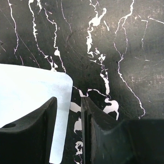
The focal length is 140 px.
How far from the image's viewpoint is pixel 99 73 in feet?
0.54

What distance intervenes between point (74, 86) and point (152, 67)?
0.290 feet

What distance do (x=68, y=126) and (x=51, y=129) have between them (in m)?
0.09

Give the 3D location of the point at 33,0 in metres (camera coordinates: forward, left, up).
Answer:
(0.162, 0.056, 0.094)

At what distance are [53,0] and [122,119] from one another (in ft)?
0.52

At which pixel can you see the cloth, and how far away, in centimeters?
(18, 89), 19.0 centimeters

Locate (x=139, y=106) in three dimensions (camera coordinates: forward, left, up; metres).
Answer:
(0.164, -0.065, -0.028)

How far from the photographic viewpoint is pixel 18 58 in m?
0.18

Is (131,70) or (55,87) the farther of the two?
(55,87)

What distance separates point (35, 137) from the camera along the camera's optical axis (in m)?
0.06

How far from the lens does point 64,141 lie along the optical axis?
196 millimetres

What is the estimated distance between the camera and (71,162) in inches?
7.95

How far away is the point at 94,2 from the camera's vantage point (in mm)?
150

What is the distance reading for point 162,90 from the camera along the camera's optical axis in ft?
0.51

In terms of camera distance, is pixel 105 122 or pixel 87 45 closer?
pixel 105 122

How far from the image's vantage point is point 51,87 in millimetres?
181

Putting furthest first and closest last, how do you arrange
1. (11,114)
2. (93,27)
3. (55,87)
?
1. (11,114)
2. (55,87)
3. (93,27)
